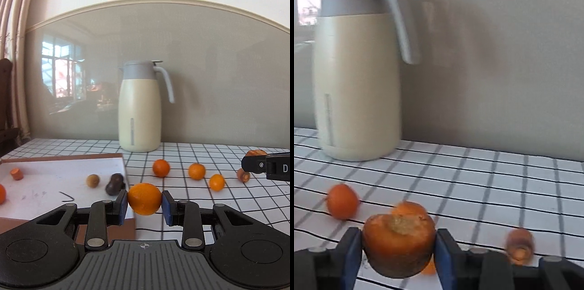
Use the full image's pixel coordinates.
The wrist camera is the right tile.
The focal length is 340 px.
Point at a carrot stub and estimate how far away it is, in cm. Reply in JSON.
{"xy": [398, 245], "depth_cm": 13.2}
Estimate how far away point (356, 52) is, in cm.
45.3
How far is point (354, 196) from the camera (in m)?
0.371
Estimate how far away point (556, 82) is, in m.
0.490
